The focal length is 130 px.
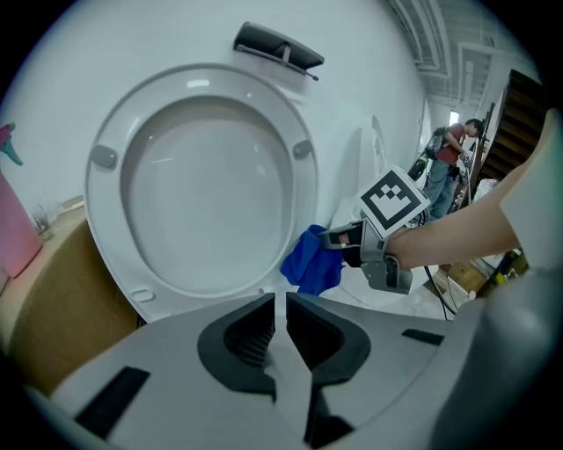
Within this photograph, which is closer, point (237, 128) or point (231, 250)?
point (237, 128)

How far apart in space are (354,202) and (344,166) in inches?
8.87

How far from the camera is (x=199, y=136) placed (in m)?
0.130

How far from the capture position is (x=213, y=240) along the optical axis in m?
0.194

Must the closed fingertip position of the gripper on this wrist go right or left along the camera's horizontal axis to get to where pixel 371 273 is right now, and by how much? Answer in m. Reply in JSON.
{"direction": "right", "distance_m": 0.122}

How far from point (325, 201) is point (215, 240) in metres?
0.662

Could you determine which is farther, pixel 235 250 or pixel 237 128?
pixel 235 250

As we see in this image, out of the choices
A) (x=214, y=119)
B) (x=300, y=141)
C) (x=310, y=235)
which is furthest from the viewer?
(x=310, y=235)

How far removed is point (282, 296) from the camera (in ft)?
0.992

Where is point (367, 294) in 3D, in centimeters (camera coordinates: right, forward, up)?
(52.5, 67.2, -41.7)

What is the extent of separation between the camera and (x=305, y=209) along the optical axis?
0.261 m

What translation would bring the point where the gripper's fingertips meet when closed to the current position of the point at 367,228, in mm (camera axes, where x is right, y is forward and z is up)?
(99, 37, 51)

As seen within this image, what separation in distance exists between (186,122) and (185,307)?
31.4 cm

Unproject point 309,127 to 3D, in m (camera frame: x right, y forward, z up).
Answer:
(0.118, 0.472, 0.410)

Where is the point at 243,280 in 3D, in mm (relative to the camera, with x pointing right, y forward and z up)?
(-78, 261, -114)

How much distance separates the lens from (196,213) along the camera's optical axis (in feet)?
0.545

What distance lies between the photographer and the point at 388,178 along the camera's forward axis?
0.124m

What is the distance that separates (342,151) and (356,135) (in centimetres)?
16.8

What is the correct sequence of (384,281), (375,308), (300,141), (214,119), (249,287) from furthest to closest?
1. (375,308)
2. (249,287)
3. (300,141)
4. (384,281)
5. (214,119)

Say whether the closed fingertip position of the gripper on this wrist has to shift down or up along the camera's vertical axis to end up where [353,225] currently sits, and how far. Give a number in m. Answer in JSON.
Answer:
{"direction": "up", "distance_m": 0.055}

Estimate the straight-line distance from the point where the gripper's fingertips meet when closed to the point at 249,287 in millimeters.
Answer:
203

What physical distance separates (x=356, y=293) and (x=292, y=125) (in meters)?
0.913

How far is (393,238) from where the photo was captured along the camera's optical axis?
0.140 m

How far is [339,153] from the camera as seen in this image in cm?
62.1

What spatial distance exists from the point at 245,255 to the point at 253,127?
208 mm

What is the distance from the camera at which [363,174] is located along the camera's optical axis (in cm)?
54.4

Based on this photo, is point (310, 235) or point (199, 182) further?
point (310, 235)
